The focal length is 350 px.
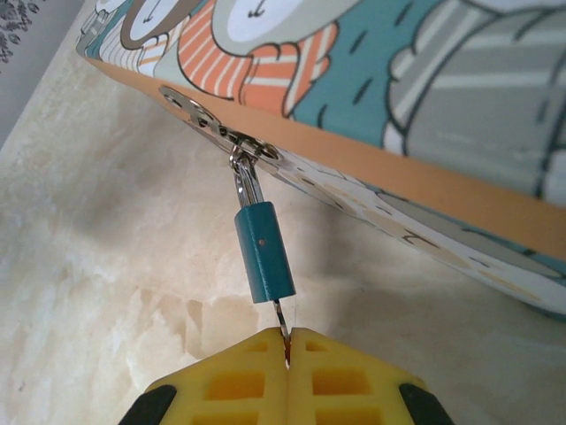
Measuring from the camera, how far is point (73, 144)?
310 millimetres

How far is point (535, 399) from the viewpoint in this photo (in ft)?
0.246

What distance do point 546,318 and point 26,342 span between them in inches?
10.70

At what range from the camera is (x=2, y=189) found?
15.58 inches

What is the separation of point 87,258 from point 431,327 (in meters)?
0.203

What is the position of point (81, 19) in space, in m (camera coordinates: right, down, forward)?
(-0.288, -0.280, 0.491)

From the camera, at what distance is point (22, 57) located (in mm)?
538

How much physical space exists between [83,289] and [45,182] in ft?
0.553

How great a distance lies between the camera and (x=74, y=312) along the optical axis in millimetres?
200

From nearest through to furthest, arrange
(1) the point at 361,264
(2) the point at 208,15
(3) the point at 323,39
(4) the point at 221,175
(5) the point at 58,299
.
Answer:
(3) the point at 323,39 < (2) the point at 208,15 < (1) the point at 361,264 < (4) the point at 221,175 < (5) the point at 58,299

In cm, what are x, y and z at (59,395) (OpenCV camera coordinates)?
(-11.5, 9.2, 17.7)

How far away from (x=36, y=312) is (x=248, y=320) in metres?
0.183

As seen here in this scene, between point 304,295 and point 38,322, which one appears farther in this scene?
point 38,322

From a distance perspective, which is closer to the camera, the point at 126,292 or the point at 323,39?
the point at 323,39

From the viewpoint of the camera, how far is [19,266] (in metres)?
0.276

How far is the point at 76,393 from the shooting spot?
0.556ft

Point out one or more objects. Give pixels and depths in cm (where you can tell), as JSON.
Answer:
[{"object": "padlock", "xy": [265, 252], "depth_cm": 8.5}, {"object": "tin", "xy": [424, 97], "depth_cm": 3.7}, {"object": "silvery shackle", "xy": [248, 186], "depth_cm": 9.0}, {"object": "hasp", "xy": [208, 119]}, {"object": "worktop", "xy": [97, 266], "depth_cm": 20.4}, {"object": "key", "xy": [280, 319], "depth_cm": 9.4}]

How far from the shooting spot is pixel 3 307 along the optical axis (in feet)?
0.859
